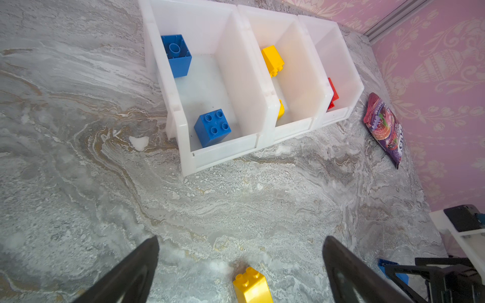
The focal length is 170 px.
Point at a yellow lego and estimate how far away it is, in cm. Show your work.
Position in the image: (273, 60)
Opposite edges: (268, 47), (278, 71)
Size in pixels = √((278 − 268)² + (71 − 47)²) = 26 px
True size ≈ 4.4 cm
Depth = focal length × true size / size in pixels = 170 × 4.4 / 26 = 28.8 cm
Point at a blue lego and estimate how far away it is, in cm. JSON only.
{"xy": [211, 126], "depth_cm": 21.3}
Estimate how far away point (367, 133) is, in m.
0.448
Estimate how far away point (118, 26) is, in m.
0.233
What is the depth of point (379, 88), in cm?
55.0
